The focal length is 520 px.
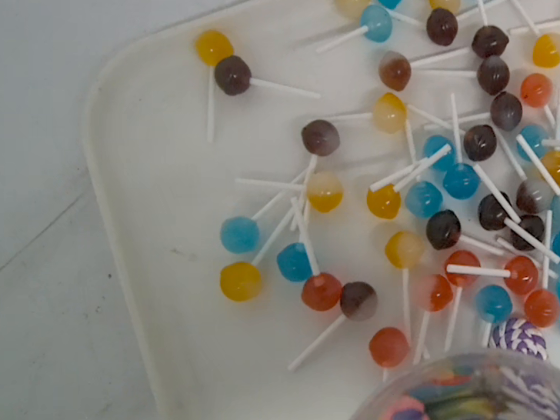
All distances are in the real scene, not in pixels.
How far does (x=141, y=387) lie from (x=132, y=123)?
9.6cm

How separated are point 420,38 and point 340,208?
0.077 meters

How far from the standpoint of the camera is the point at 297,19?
23.5 cm

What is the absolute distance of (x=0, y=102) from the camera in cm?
26.3

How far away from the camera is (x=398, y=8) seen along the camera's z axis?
0.731ft

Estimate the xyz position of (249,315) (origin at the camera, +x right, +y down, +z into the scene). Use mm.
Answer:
(-9, 37, 214)

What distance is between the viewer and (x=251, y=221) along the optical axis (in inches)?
8.59

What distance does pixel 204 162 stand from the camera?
0.760ft

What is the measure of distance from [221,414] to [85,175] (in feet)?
0.344

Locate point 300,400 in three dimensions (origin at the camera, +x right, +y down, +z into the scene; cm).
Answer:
(0.9, 6.6, 20.3)

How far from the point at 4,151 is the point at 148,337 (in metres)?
0.094

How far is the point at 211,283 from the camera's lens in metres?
0.221

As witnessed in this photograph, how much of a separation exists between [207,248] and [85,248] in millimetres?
47

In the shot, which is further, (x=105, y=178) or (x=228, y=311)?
(x=105, y=178)

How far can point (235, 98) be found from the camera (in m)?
0.234

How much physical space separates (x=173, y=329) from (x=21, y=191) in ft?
0.266

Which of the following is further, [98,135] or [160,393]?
[98,135]

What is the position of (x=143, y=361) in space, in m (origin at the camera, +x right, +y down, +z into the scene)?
(-0.045, 0.052, 0.220)

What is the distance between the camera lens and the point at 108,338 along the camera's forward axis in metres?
0.230

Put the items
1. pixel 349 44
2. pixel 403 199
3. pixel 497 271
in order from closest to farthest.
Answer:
pixel 497 271 → pixel 403 199 → pixel 349 44

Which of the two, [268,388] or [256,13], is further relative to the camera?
[256,13]

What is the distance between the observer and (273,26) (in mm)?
237

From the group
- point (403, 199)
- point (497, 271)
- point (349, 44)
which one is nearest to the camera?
point (497, 271)
